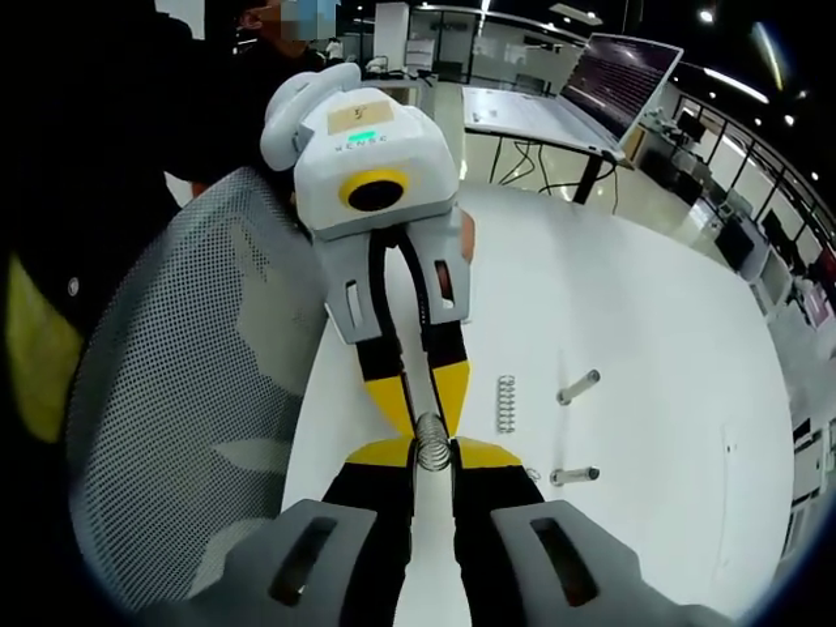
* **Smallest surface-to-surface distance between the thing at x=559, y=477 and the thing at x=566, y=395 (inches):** 2.5 inches
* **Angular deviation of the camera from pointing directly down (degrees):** 35 degrees
